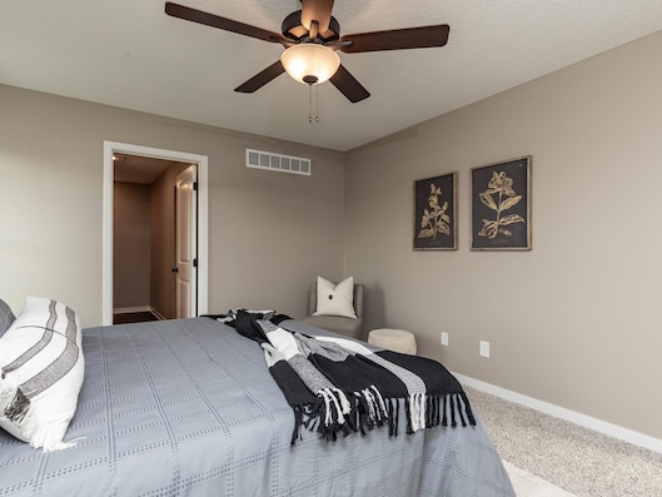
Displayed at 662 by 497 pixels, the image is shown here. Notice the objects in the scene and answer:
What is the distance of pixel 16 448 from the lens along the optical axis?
34.9 inches

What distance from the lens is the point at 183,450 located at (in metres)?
0.95

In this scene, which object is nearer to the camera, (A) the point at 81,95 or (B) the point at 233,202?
(A) the point at 81,95

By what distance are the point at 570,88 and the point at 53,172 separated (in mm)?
4081

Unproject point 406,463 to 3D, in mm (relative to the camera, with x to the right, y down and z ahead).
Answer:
(271, 780, 1310)

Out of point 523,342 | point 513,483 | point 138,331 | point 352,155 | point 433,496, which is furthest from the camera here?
point 352,155

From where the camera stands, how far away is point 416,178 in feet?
12.3

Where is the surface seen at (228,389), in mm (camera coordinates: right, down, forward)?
(-369, 507, 1289)

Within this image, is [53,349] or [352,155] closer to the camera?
[53,349]

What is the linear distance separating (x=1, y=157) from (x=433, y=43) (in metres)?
3.28

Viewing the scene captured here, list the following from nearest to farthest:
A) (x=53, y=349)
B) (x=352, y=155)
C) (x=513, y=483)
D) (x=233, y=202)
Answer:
(x=53, y=349), (x=513, y=483), (x=233, y=202), (x=352, y=155)

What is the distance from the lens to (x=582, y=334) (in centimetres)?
254

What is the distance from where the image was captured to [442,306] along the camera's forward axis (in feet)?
11.4

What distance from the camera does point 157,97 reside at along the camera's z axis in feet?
10.2

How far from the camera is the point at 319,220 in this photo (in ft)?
14.9

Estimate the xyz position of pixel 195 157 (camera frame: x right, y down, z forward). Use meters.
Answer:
(-1.37, -0.93, 3.68)

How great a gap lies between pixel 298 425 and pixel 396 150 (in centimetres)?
340

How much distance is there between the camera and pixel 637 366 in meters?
2.29

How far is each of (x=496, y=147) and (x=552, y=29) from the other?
97 centimetres

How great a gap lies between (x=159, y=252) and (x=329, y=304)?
12.4 feet

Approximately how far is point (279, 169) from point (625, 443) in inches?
148

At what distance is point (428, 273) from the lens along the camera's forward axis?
11.8ft
